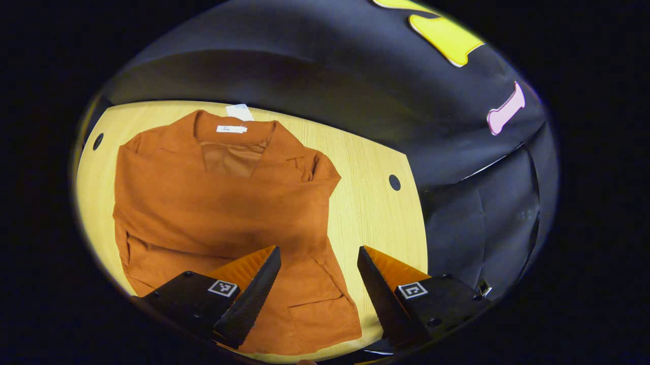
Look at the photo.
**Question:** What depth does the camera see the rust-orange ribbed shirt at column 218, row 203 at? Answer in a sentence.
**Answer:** The rust-orange ribbed shirt at column 218, row 203 sits 7.5 in from the camera.

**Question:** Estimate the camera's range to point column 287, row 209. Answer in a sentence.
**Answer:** In camera coordinates, point column 287, row 209 has a depth of 8.9 in.

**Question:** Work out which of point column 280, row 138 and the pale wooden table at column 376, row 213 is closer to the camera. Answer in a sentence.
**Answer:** The nearer to the camera, of point column 280, row 138 and the pale wooden table at column 376, row 213, is point column 280, row 138.

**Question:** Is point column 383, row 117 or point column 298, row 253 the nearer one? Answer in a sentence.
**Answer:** Looking at point column 383, row 117 and point column 298, row 253, what sits nearer the lens is point column 298, row 253.

